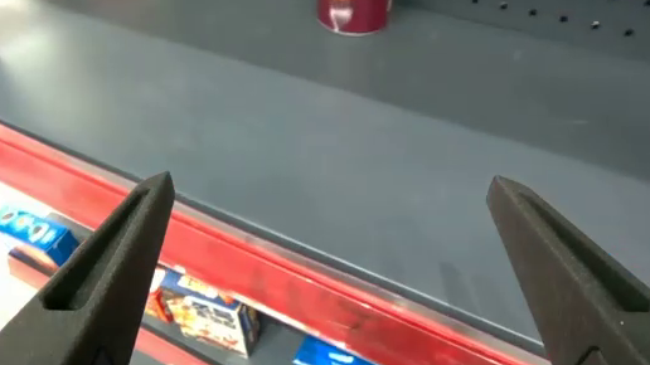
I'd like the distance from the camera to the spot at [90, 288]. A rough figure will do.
Roughly 3 in from the viewpoint.
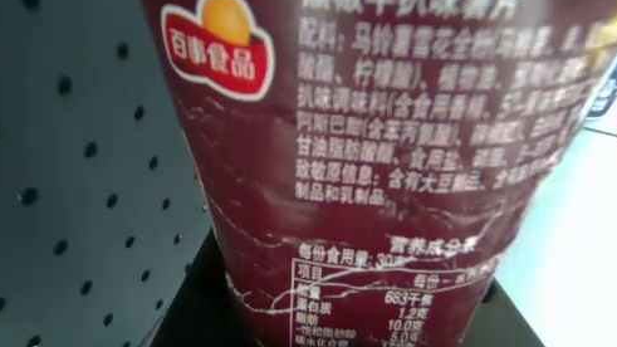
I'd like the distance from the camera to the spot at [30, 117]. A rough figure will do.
Roughly 4 in from the viewpoint.
